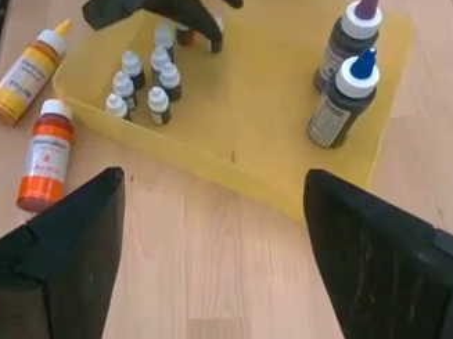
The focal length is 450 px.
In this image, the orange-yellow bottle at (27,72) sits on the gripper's left.
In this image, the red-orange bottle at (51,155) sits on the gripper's left.
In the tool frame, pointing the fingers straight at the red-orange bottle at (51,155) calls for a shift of 11.3 centimeters to the left and 10.0 centimeters down.
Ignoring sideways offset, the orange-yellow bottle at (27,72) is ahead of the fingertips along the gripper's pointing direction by 30.6 centimeters.
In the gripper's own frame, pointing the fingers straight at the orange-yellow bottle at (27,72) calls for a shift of 14.9 centimeters to the left and 4.8 centimeters down.
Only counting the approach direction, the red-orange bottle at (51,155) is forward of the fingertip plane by 23.8 centimeters.
